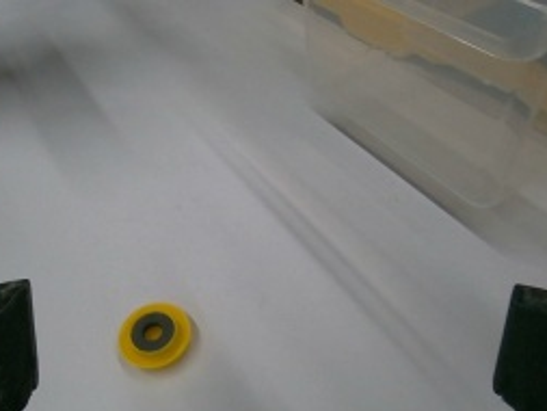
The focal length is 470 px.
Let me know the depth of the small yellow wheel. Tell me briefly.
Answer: About 19.5 cm from the camera.
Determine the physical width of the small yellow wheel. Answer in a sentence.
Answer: It's about 3.0 cm across.
